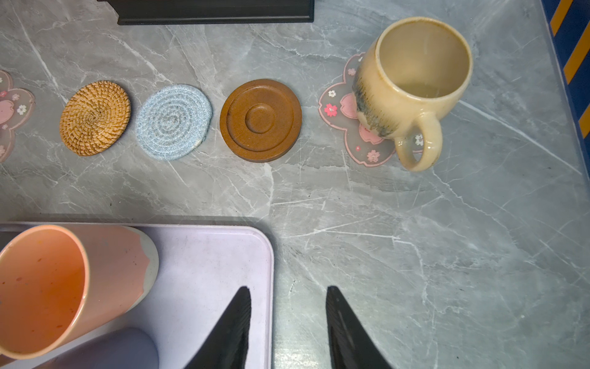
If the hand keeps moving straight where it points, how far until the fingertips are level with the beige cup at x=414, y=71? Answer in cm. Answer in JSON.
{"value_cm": 20.7}
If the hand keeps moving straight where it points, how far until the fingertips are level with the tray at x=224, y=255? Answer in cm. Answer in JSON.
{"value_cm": 12.1}
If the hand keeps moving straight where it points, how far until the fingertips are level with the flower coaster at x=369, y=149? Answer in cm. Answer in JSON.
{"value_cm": 18.8}
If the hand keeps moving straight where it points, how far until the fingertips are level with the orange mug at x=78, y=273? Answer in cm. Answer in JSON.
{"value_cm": 9.7}
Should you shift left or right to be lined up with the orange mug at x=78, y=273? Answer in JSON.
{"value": "left"}
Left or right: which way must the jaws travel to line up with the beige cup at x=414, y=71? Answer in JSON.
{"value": "right"}
